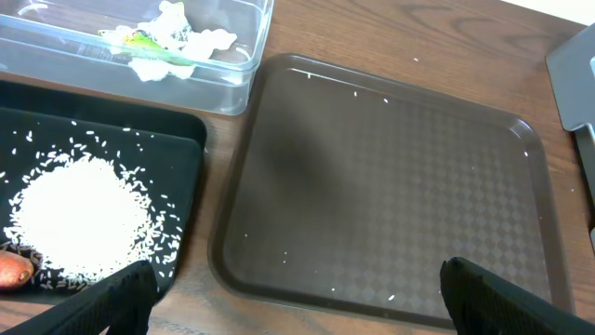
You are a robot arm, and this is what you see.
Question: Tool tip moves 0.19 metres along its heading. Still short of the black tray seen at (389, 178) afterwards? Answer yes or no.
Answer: Yes.

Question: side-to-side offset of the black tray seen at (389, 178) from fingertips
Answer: Right 0.109 metres.

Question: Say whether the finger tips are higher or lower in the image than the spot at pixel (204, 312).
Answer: Higher.

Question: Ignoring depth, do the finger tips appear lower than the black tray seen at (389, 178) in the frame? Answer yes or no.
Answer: Yes.

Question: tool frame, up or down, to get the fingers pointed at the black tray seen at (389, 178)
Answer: Down.

